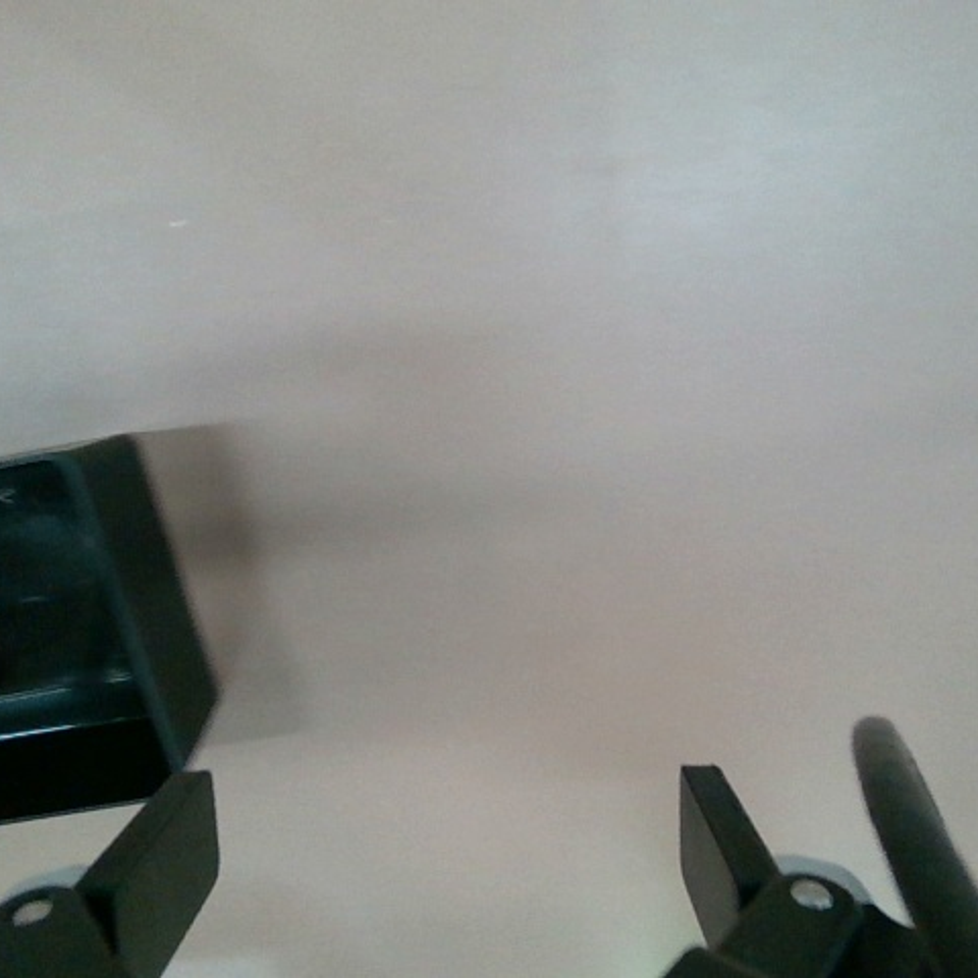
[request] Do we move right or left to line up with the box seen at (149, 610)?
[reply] left
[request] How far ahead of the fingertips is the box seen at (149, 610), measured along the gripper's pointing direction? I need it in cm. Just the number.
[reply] 34.7
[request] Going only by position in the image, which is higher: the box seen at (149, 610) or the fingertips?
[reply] the box seen at (149, 610)
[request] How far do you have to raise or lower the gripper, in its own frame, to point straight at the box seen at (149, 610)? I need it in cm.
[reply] down: 5.8
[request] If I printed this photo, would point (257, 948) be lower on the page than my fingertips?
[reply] yes
